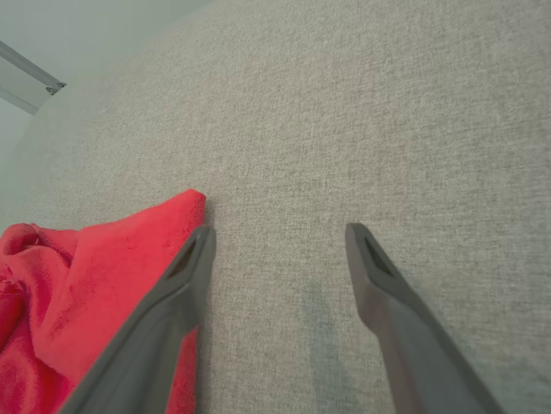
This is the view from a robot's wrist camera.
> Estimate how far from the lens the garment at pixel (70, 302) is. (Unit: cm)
The distance between the lens and the garment at pixel (70, 302) is 16.6cm.
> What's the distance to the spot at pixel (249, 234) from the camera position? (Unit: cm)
Measured from the camera, the spot at pixel (249, 234) is 17.6cm away.
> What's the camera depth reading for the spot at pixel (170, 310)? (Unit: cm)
In camera coordinates, the spot at pixel (170, 310) has a depth of 7.4cm.
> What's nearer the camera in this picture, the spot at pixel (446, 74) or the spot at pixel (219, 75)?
Of the spot at pixel (219, 75) and the spot at pixel (446, 74), the one nearer the lens is the spot at pixel (446, 74).
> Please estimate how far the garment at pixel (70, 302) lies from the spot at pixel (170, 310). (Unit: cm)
In the real scene, the garment at pixel (70, 302) and the spot at pixel (170, 310) are separated by 12.6cm, point to point.
